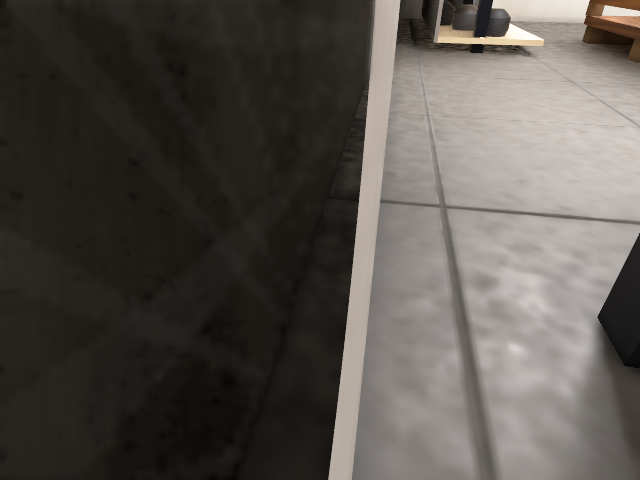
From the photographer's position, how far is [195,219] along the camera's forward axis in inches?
9.13

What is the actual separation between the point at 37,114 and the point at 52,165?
1.5 cm

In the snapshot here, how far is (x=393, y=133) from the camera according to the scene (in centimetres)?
113.1

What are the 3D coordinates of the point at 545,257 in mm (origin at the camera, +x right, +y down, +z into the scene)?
(350, 27, 644)

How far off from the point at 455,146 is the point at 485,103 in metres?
0.466

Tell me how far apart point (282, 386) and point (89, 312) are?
319mm

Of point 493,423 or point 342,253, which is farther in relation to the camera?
point 342,253

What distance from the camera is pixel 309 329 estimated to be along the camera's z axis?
510mm

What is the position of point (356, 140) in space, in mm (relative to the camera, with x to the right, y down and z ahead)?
(95, -260, 1082)

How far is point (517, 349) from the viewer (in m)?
0.486

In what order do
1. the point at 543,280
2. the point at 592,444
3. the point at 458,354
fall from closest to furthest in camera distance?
the point at 592,444, the point at 458,354, the point at 543,280

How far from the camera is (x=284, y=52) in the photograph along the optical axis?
383mm

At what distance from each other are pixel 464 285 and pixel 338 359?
227 millimetres

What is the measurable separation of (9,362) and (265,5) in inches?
11.58

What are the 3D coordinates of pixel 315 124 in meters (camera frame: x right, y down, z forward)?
(-0.006, -0.163, 0.584)

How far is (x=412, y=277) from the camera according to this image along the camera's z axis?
0.599 metres

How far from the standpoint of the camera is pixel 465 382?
44.6 centimetres

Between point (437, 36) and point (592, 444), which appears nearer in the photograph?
point (592, 444)

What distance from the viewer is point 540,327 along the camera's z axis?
1.695ft

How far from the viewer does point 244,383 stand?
360 mm

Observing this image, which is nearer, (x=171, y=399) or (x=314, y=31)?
(x=171, y=399)

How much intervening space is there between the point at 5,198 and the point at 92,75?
0.054 meters

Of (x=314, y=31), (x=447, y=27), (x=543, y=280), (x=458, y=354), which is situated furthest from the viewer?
(x=447, y=27)
